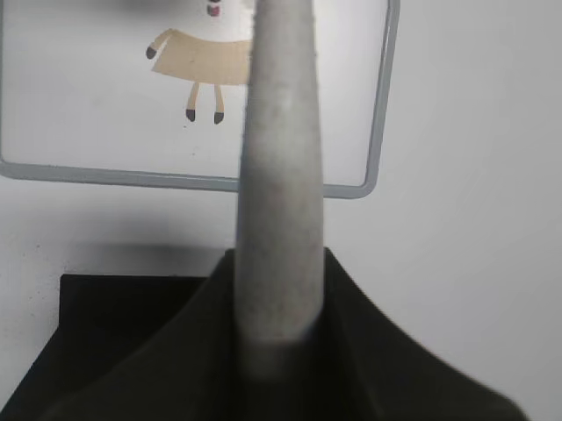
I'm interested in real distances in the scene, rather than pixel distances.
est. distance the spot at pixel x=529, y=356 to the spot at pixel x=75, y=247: 32.1cm
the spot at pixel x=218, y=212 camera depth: 26.6cm
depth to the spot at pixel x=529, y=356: 31.7cm
